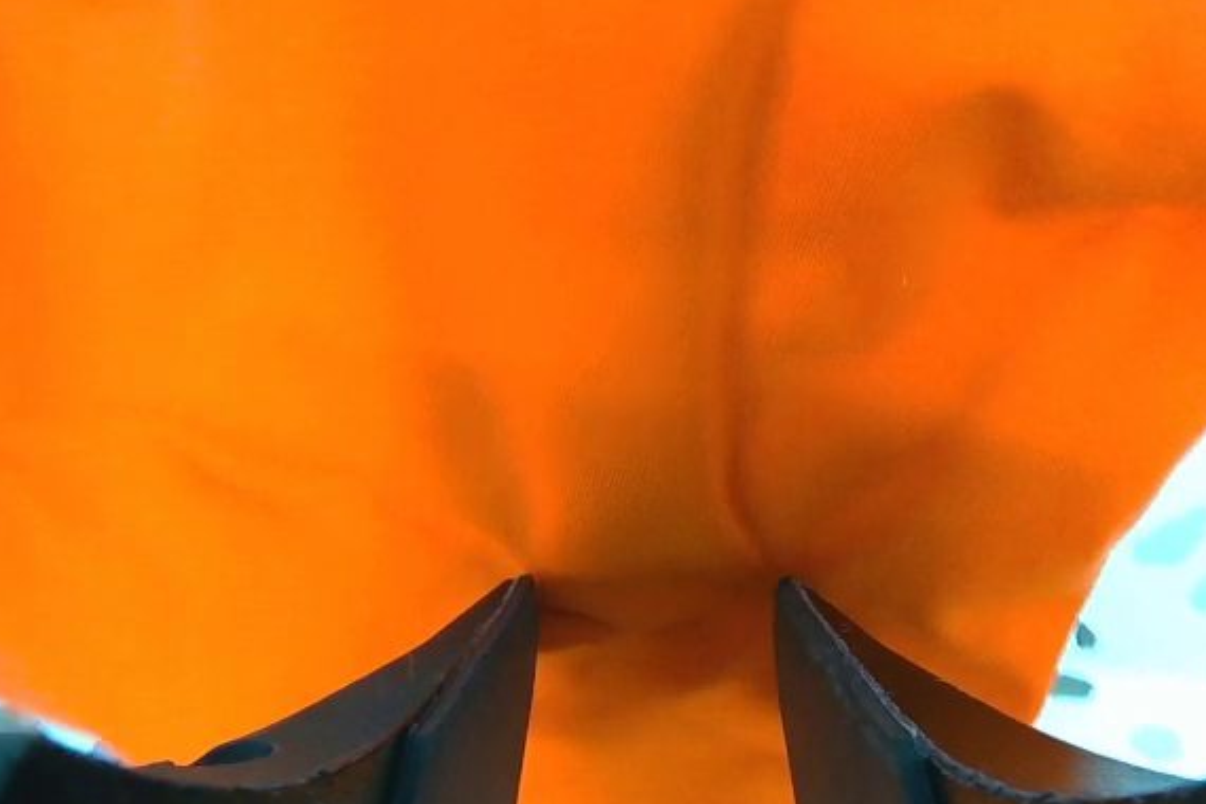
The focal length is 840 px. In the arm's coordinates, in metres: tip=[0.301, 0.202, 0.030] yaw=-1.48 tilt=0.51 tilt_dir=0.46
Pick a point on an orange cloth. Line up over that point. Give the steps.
Orange cloth: at (659, 295)
Where the gripper would land: (652, 599)
Offset right in the image ≈ 0.003 m
Offset up in the image ≈ 0.055 m
Image right, in the arm's axes = (cos(yaw), sin(yaw)) = (cos(-1.48), sin(-1.48)) = (0.091, -0.996)
Image up, in the arm's axes = (-sin(yaw), cos(yaw)) = (0.996, 0.091)
Move = offset right * image right + offset up * image up = 0.003 * (0.091, -0.996) + 0.055 * (0.996, 0.091) = (0.055, 0.002) m
Target = tip + move = (0.301, 0.202) + (0.055, 0.002) = (0.356, 0.204) m
Distance to move = sqrt(0.055^2 + 0.002^2) = 0.055 m
Already lined up (within 0.02 m)? 0.055 >= 0.02, so no
